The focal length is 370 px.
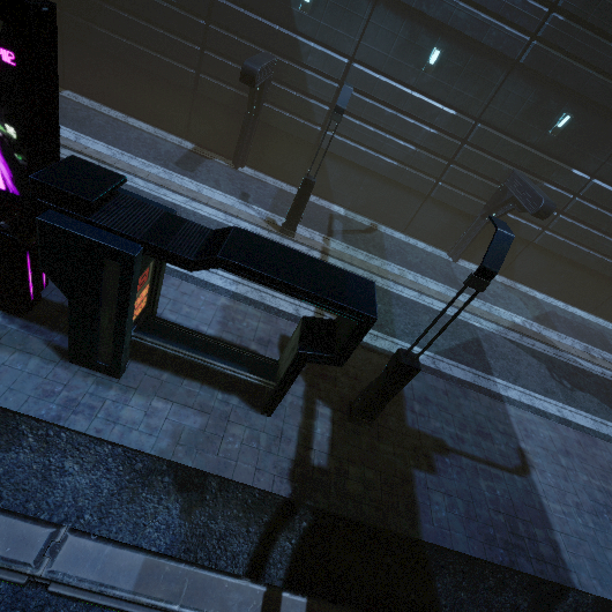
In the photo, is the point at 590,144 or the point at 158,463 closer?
the point at 158,463

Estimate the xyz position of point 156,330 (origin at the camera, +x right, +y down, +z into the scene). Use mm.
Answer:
(-3331, 538, 8102)

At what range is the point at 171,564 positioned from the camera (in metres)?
6.35

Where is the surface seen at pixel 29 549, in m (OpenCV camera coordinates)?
(-4.33, 3.79, 5.74)

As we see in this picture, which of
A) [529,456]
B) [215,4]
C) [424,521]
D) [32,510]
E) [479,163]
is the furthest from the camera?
[479,163]

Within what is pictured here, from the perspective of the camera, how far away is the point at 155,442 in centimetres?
725

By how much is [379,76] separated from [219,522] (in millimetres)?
16542

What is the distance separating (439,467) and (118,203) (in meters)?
9.47

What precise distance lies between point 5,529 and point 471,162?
19.4 meters

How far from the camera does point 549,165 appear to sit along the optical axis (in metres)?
16.7

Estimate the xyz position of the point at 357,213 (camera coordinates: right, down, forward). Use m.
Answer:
(2.65, -4.89, 19.27)

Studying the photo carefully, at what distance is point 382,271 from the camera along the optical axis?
15736mm

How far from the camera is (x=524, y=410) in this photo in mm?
12714

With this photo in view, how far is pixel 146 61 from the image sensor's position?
15.5m

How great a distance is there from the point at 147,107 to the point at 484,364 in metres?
18.4

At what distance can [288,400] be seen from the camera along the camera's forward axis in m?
9.22

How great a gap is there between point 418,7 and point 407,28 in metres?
0.73

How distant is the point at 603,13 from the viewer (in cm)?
1332

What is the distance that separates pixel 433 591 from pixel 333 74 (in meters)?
17.4

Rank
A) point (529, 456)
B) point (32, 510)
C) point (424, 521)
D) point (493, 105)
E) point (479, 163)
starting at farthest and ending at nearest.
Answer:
point (479, 163) > point (493, 105) > point (529, 456) > point (424, 521) > point (32, 510)

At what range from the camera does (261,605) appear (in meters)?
6.46

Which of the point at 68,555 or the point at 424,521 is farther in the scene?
the point at 424,521

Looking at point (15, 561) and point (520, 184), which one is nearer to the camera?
point (15, 561)
